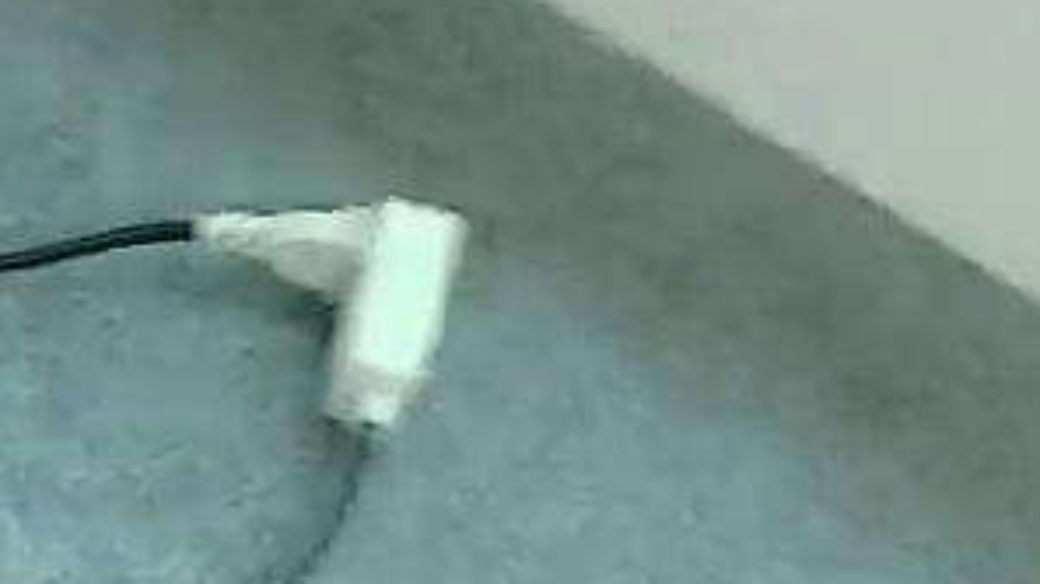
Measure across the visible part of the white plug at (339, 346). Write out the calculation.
Actual size ≈ 4.7 cm
Edges: (329, 212), (346, 425)
Apparent size = √((346 - 329)² + (425 - 212)²) = 214 px
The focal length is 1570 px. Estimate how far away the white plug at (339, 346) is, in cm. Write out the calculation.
Depth = focal length × actual size / apparent size = 1570 × 4.7 / 214 = 34.5 cm
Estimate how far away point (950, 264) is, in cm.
43.5
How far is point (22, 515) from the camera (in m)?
0.32
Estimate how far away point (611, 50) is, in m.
0.44
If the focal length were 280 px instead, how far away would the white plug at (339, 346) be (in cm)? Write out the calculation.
Depth = focal length × actual size / apparent size = 280 × 4.7 / 214 = 6.1 cm
